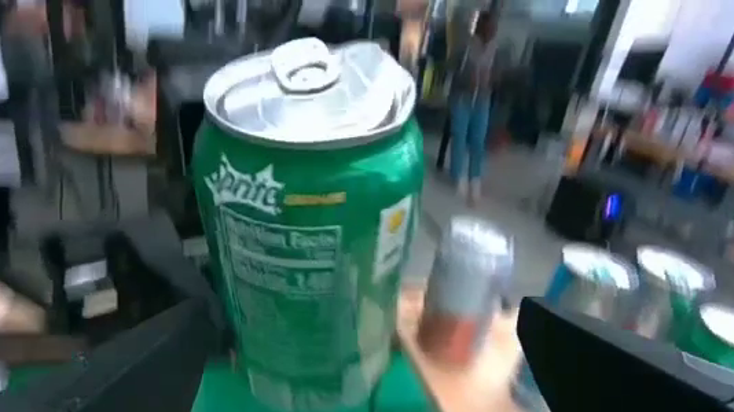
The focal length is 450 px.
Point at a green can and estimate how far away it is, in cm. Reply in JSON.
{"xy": [309, 157], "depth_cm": 11.0}
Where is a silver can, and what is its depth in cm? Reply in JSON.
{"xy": [470, 273], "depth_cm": 36.4}
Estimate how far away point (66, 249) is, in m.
0.21
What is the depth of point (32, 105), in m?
1.53
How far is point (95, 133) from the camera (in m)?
1.45
